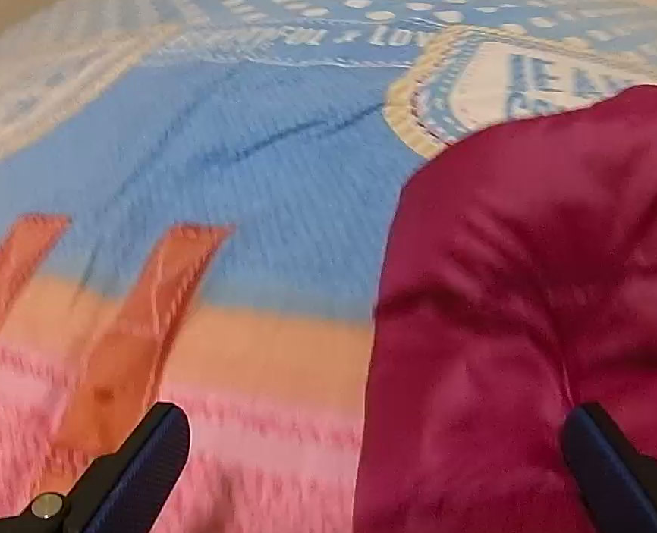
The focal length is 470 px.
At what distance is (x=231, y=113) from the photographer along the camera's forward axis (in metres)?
0.31

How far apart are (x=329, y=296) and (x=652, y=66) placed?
1.551 feet

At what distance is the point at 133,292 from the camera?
0.21 meters

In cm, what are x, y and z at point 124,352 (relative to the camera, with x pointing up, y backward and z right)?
(-3.6, -18.3, -8.7)

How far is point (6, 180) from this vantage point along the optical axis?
0.954ft

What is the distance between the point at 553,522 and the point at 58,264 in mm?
247

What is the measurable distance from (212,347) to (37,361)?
89 mm

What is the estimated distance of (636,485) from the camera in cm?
6.5

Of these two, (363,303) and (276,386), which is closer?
(276,386)

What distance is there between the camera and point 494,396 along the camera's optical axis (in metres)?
0.11

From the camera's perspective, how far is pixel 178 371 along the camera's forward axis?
0.18 meters

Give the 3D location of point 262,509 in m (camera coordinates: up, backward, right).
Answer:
(-0.080, -0.138, -0.023)

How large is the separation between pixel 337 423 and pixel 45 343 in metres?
0.14

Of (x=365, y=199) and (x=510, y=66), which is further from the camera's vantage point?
(x=510, y=66)

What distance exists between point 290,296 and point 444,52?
294 millimetres

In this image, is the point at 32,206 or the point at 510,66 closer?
the point at 32,206

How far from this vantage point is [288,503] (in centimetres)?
13.9

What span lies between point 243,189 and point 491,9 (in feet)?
1.40

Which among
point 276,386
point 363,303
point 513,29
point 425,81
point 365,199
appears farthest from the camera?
point 513,29

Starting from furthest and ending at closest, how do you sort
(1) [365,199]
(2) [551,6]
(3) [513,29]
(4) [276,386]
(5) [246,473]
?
(2) [551,6], (3) [513,29], (1) [365,199], (4) [276,386], (5) [246,473]

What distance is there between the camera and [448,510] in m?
0.09

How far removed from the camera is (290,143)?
281mm

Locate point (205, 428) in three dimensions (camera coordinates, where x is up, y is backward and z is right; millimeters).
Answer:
(-59, -159, -46)
